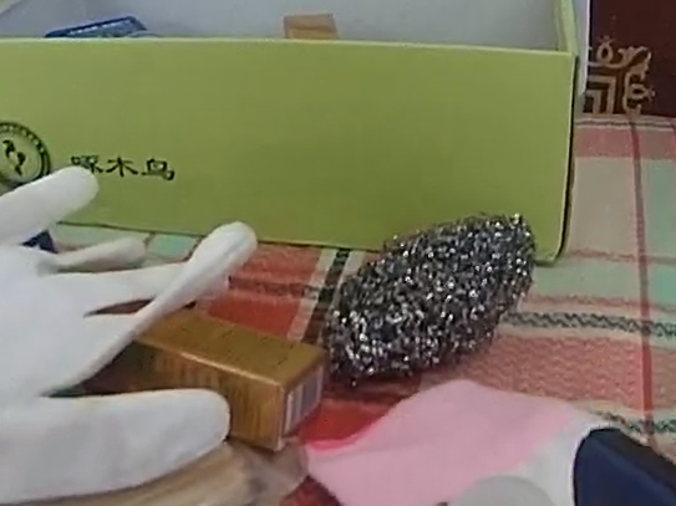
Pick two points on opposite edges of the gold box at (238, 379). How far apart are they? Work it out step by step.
Actual size ≈ 6.1 cm
Edges: (132, 343), (317, 406)
Apparent size = sqrt((317 - 132)^2 + (406 - 343)^2) = 195 px
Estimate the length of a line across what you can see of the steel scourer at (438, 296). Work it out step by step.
Actual size ≈ 7.4 cm
Edges: (321, 331), (534, 269)
Apparent size = sqrt((534 - 321)^2 + (331 - 269)^2) = 222 px
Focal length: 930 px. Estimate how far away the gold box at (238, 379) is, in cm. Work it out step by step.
Depth = focal length * actual size / apparent size = 930 * 6.1 / 195 = 29.1 cm
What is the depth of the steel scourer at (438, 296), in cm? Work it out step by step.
Depth = focal length * actual size / apparent size = 930 * 7.4 / 222 = 31.0 cm
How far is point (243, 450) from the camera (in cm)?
27.4
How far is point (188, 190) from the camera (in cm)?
37.7
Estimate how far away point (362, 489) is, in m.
0.23
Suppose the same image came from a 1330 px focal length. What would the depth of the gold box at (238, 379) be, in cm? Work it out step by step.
Depth = focal length * actual size / apparent size = 1330 * 6.1 / 195 = 41.6 cm
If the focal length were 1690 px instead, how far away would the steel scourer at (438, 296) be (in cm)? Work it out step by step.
Depth = focal length * actual size / apparent size = 1690 * 7.4 / 222 = 56.3 cm
